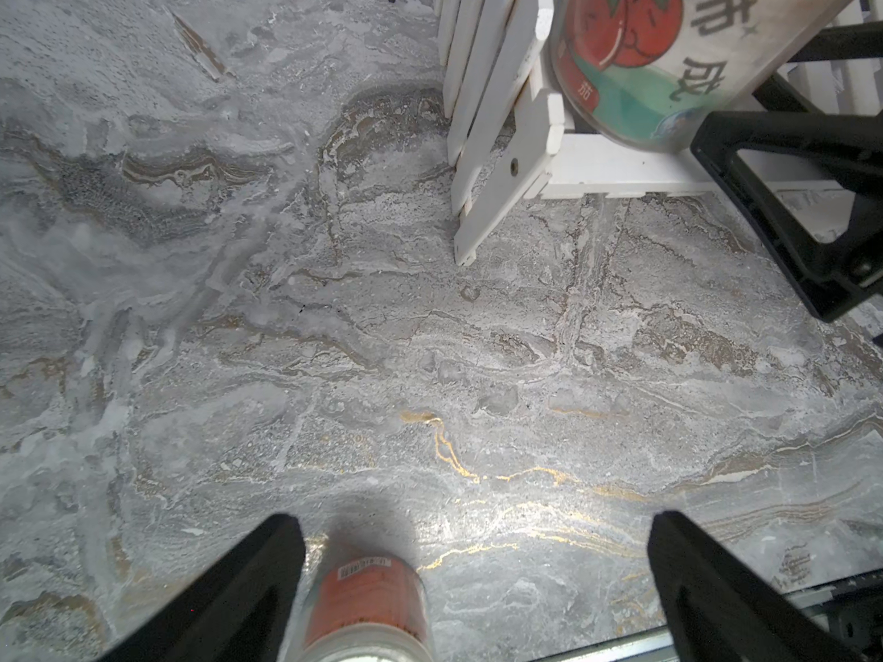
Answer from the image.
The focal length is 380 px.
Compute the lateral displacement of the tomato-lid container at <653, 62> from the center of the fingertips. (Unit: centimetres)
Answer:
Right: 6.1 centimetres.
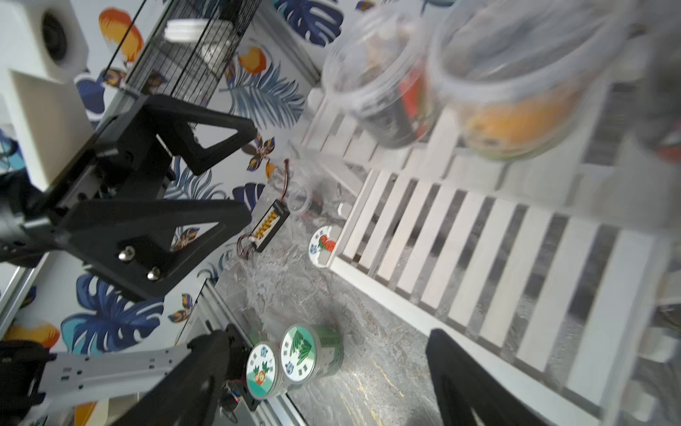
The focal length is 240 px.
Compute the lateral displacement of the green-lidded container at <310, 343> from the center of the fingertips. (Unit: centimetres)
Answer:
Left: 3.4 centimetres.
